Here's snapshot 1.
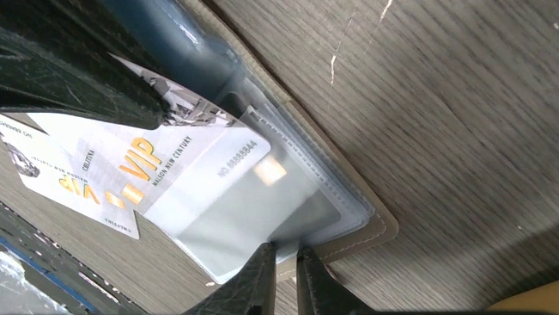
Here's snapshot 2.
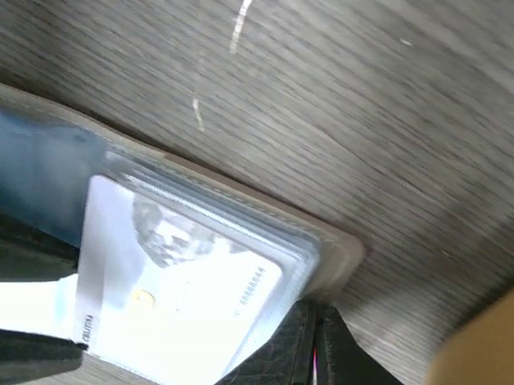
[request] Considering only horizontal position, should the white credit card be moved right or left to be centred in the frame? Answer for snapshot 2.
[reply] Right
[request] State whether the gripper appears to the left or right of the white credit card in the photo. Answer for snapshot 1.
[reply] Right
